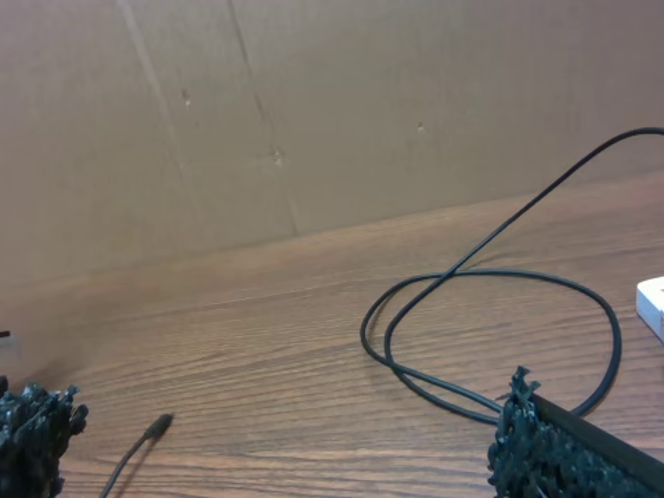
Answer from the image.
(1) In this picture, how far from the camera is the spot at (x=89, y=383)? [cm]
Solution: 44.9 centimetres
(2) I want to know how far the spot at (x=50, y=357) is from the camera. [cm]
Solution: 51.5 centimetres
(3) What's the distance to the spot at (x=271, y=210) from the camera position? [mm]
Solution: 650 millimetres
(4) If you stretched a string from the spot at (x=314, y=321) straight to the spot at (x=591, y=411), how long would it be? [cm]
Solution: 24.1 centimetres
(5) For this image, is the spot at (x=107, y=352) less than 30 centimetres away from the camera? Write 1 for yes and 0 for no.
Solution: 0
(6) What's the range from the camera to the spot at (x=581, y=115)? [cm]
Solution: 55.0 centimetres
